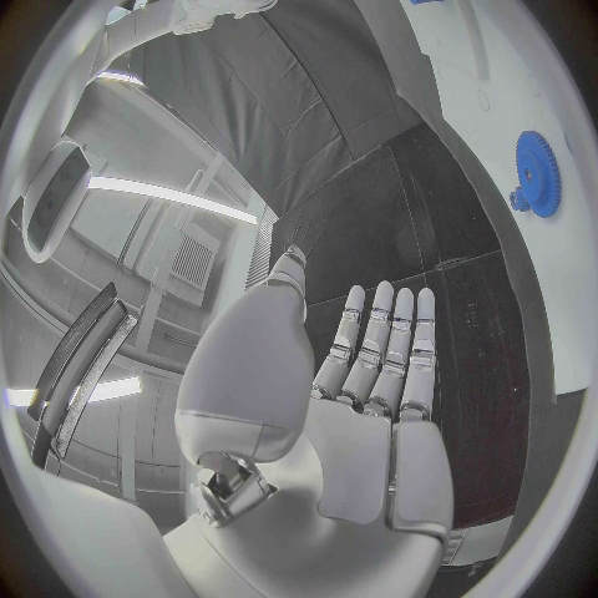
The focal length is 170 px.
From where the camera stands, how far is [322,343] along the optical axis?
74.7 cm

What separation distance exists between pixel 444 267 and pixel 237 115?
3.933 feet

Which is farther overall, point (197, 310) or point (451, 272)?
point (197, 310)

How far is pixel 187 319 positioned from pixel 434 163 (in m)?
2.313

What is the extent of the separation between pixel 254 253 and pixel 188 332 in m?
1.005

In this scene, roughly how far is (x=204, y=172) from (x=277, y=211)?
1.470 meters

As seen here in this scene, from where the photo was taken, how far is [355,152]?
0.844m

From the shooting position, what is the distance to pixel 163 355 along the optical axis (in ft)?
4.638

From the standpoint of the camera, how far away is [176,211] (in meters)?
1.606

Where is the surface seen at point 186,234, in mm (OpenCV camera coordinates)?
(-1271, -572, 1582)

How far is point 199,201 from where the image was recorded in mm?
1222

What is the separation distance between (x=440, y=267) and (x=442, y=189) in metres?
0.279

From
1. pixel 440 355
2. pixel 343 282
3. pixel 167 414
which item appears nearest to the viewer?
pixel 440 355

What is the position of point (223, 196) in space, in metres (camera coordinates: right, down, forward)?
(-1.123, -1.192, 2.144)

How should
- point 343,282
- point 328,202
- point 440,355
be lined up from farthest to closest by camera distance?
point 328,202 → point 343,282 → point 440,355

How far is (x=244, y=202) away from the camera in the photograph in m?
2.388

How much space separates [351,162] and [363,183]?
8.66 inches

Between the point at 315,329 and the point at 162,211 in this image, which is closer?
the point at 315,329

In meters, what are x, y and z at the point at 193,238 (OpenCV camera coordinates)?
(-1.208, -0.548, 1.647)

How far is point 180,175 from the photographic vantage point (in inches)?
65.51

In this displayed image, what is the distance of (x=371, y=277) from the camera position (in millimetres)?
674

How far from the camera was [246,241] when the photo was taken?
6.062 ft

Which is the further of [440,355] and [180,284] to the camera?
[180,284]
